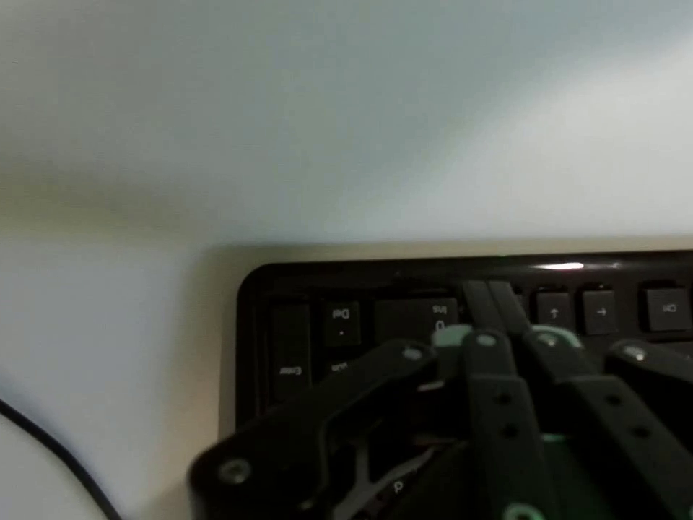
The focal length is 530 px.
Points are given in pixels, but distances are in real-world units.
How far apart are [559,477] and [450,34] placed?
0.188 meters

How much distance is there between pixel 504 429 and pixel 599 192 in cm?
16.7

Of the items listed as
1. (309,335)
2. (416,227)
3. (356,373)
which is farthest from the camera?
(416,227)

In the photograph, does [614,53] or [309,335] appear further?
[614,53]

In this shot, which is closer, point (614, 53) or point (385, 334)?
point (385, 334)

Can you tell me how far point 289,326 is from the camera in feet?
0.648

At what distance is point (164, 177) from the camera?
8.44 inches

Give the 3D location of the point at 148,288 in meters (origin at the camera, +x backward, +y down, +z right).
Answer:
(-0.213, 0.011, -0.077)

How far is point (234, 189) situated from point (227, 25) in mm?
66

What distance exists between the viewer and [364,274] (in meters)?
0.203

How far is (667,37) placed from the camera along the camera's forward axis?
0.223 meters

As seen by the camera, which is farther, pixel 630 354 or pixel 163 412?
pixel 163 412

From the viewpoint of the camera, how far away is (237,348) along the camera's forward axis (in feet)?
0.659

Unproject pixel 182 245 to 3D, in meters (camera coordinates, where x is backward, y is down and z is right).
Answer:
(-0.214, -0.006, -0.064)

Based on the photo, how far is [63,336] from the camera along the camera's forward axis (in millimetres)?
211

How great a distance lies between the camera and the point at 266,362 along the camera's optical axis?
197 millimetres

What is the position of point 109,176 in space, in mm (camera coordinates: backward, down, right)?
(-214, -32, -92)

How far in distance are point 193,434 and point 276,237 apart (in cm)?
8.4

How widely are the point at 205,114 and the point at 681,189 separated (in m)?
0.204

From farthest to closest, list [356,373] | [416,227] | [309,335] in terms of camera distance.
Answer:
[416,227], [309,335], [356,373]

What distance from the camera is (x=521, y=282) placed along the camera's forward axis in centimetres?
20.5

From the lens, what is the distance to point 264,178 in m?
0.216

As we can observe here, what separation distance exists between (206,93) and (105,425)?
0.443 feet
